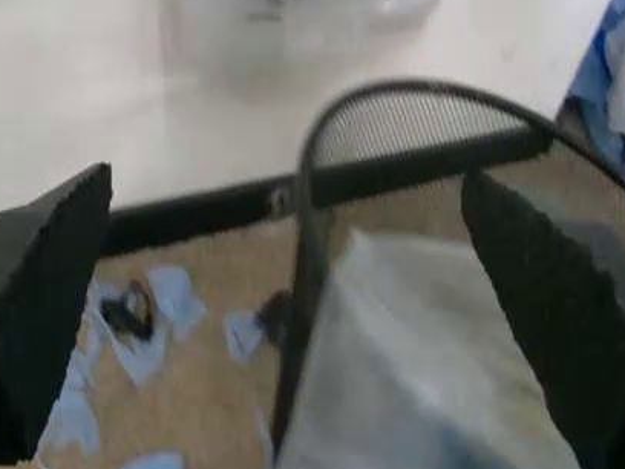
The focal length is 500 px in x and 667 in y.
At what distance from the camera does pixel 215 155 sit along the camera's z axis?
1.825 ft

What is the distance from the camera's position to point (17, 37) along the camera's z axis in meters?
0.376

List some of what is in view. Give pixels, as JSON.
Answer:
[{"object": "draped bag", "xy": [429, 371]}]

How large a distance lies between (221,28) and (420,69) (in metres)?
0.346

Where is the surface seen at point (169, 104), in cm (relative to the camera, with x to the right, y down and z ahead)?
(-14.6, -9.9, 49.0)

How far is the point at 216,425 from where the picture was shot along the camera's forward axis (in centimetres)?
47.7

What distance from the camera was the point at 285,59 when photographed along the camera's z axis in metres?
0.459

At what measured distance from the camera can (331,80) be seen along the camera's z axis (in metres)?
0.584

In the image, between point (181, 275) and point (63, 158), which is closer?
point (63, 158)

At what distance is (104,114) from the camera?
1.506 ft

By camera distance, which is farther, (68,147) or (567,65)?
(567,65)

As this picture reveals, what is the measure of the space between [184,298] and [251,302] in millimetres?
76

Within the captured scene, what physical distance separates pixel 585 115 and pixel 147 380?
0.945m

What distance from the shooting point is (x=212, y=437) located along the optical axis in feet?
1.535

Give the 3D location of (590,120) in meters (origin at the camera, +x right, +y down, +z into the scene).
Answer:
(0.538, -0.170, 1.038)

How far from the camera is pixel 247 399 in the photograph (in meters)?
0.500

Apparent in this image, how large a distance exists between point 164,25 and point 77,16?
0.257 feet

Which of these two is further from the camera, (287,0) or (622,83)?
(622,83)
